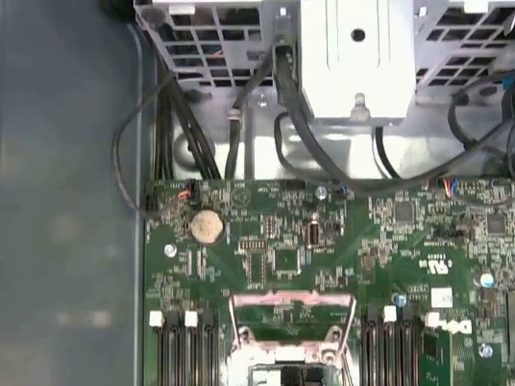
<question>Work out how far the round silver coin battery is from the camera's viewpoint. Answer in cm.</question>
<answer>23.3</answer>
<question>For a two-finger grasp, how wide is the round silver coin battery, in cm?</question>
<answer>2.1</answer>
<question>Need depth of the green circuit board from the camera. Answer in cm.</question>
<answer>23.8</answer>
